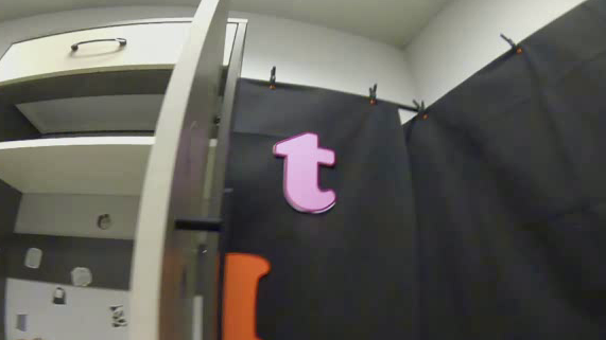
Give the depth of point column 305, row 101 relative to the camera.
Answer: 113.8 centimetres, roughly.
Checking: how far is point column 191, row 73 from my camera right now?
Answer: Maybe 22.3 centimetres.
Depth-wise, which is further back, point column 249, row 265 or point column 297, row 112?
Answer: Point column 297, row 112 is further.
How far do you reckon point column 249, row 265 is from point column 403, row 143?
Answer: Straight line: 65.8 centimetres.
I want to know how far point column 289, row 232 is from point column 305, row 101.
Answer: They're about 52.4 centimetres apart.
From the camera's viewpoint, is point column 289, row 232 closer in than point column 403, row 143? Write 1 for yes and 0 for no.
Answer: 1
